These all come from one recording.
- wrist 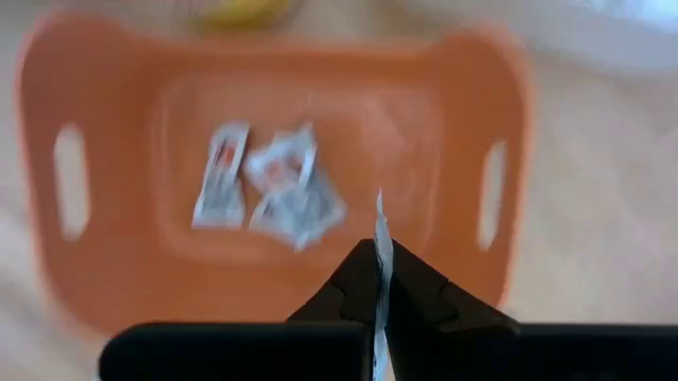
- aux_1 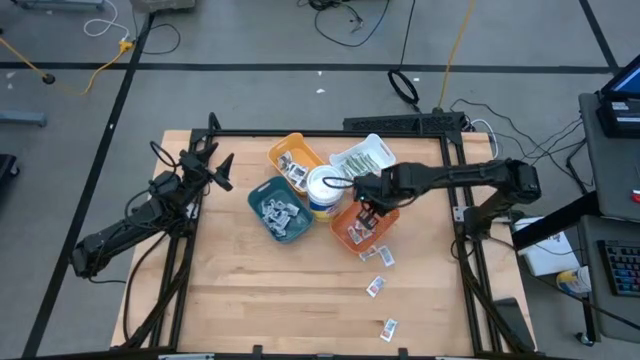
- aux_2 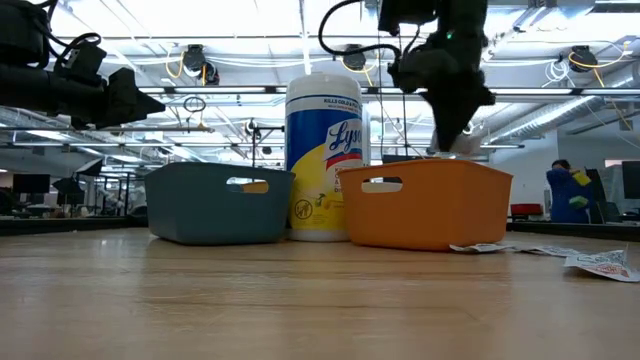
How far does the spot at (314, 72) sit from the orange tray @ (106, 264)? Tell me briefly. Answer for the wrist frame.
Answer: Best guess: 15.2 cm.
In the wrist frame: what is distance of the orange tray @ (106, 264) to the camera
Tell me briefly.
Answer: Approximately 17.6 cm.
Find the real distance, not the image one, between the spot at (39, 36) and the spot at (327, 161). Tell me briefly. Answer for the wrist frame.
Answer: About 14.1 cm.
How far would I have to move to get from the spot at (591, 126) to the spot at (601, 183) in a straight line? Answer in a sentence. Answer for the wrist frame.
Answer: It's about 3.8 cm.
